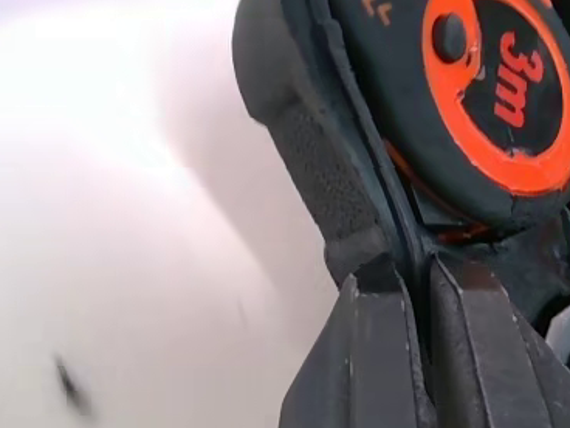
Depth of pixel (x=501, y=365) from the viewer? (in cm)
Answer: 5.9 cm
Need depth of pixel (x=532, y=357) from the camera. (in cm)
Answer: 6.0 cm
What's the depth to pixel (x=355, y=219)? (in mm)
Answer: 85 mm
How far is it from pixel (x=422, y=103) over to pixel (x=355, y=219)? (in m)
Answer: 0.019 m
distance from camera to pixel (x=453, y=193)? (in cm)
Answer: 8.6 cm
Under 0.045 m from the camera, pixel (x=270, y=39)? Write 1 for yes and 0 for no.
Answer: 0
